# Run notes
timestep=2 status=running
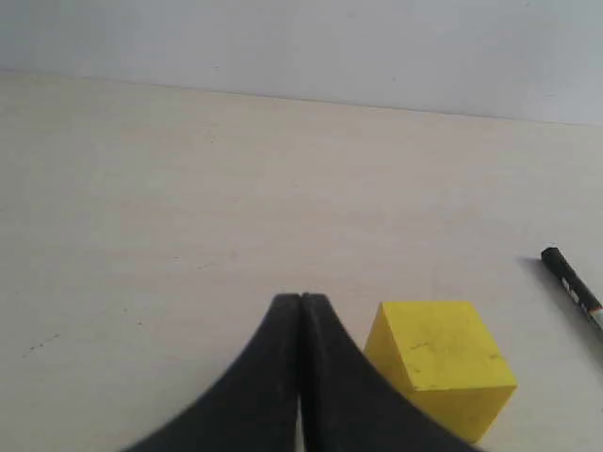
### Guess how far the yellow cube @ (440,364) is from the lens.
9.8 inches.

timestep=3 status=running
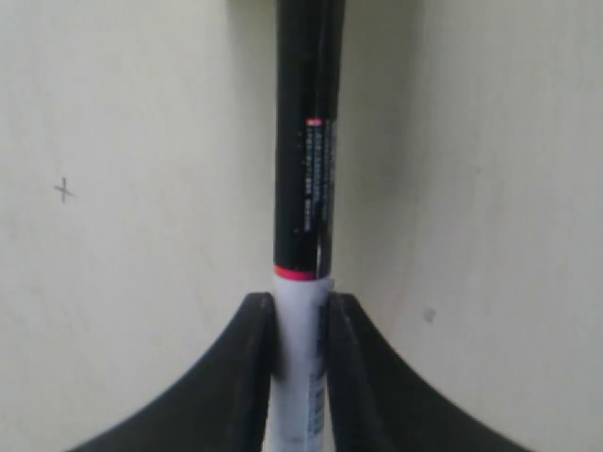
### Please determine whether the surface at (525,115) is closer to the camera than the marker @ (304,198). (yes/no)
No.

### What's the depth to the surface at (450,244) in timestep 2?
17.1 inches.

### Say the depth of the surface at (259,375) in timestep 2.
3.1 inches.

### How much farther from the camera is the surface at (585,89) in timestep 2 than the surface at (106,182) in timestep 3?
22.3 inches.

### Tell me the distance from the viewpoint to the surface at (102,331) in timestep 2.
12.2 inches.

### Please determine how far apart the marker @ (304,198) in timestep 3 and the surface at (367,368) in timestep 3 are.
1.4 inches.

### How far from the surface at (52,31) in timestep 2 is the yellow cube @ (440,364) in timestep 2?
24.6 inches.

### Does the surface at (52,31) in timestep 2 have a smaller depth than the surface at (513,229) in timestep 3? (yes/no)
No.

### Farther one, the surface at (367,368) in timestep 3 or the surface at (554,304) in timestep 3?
The surface at (554,304) in timestep 3.

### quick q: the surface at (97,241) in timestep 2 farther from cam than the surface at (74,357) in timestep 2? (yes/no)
Yes.

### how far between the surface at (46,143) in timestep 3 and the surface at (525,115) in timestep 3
6.2 inches.

